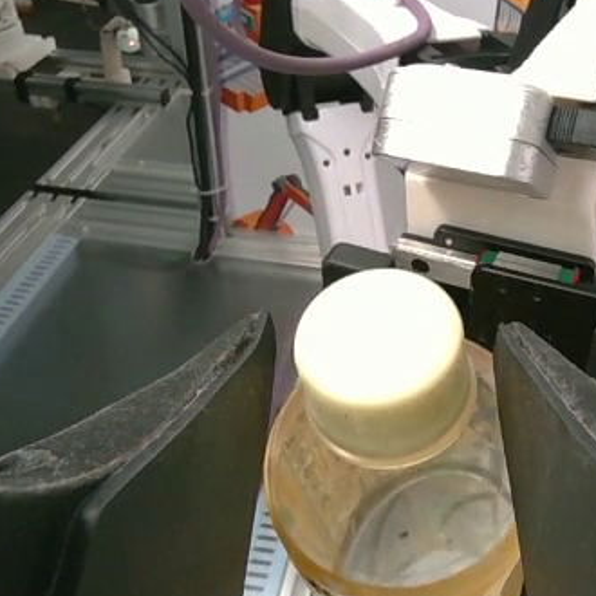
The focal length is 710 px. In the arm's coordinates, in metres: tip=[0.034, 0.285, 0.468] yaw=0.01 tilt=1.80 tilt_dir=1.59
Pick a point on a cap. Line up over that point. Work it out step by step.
Cap: pixel (380, 338)
Where the gripper would land: (383, 336)
Offset right in the picture: about -0.001 m
Offset up in the picture: about -0.020 m
Picture right, in the arm's axes = (cos(yaw), sin(yaw)) = (cos(0.01), sin(0.01)) = (1.000, 0.010)
Picture up, in the arm's axes = (-sin(yaw), cos(yaw)) = (-0.010, 1.000)
Move = offset right * picture right + offset up * picture up = -0.001 * (1.000, 0.010) + (-0.020) * (-0.010, 1.000) = (-0.001, -0.020) m
Target = tip + move = (0.034, 0.285) + (-0.001, -0.020) = (0.033, 0.265) m
Distance to move = sqrt((-0.001)^2 + (-0.020)^2) = 0.02002 m
Already lined up (within 0.02 m)? 0.02002 >= 0.02, so no
